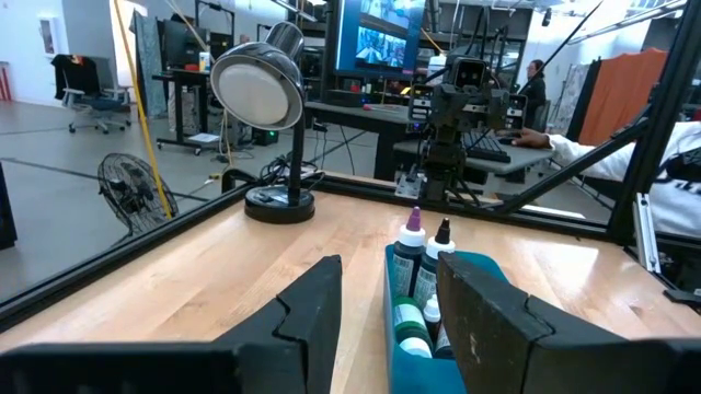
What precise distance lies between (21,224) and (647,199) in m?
2.76

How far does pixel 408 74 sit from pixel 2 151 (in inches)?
148.95

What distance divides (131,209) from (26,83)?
4449 millimetres

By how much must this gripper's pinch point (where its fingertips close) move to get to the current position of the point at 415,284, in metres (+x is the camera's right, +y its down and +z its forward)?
(0.054, 0.067, 0.256)

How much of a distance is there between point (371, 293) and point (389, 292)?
9.1 centimetres

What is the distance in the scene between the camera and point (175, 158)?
3.64 m

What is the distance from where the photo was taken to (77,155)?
10.803ft

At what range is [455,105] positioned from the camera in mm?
535

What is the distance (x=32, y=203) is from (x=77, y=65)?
2.72 meters

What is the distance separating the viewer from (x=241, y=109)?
49.0 cm

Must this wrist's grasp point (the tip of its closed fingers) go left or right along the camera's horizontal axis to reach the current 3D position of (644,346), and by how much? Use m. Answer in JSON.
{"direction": "right", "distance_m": 0.022}

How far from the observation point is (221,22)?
461.9cm

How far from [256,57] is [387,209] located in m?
0.39

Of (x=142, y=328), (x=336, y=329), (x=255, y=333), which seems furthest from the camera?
(x=142, y=328)

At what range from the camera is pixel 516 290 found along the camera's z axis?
7.8 cm

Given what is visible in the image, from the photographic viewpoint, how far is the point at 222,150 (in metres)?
3.97

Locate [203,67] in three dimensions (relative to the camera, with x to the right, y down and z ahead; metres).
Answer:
(-1.655, -1.473, 3.879)

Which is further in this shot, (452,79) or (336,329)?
(452,79)

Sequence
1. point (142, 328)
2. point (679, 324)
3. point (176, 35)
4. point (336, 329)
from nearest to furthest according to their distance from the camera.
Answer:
1. point (336, 329)
2. point (142, 328)
3. point (679, 324)
4. point (176, 35)

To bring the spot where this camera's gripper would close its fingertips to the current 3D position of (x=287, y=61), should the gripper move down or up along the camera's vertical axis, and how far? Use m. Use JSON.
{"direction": "up", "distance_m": 0.200}

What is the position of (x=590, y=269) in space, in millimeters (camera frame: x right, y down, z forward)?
(373, 108, 551)

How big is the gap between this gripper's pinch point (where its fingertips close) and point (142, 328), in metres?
0.34

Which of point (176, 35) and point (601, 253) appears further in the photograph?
point (176, 35)

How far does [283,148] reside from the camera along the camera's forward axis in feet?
13.64

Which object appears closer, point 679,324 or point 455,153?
point 679,324

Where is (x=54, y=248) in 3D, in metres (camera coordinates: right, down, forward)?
(-1.526, 0.245, 1.788)

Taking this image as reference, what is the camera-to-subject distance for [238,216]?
0.61 m
